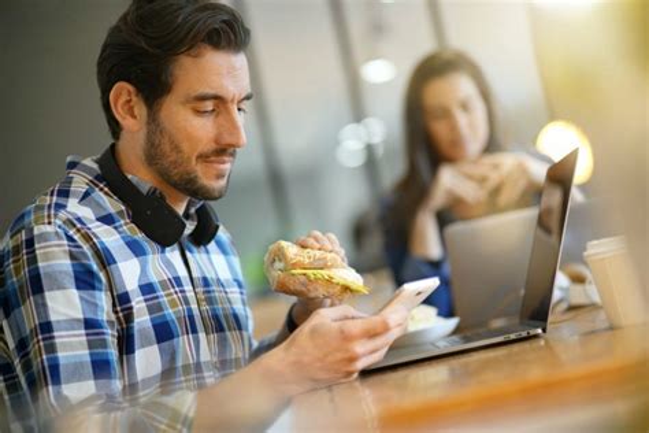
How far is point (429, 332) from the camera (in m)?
1.414
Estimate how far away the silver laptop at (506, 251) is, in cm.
178.1
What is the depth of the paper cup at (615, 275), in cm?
110.7
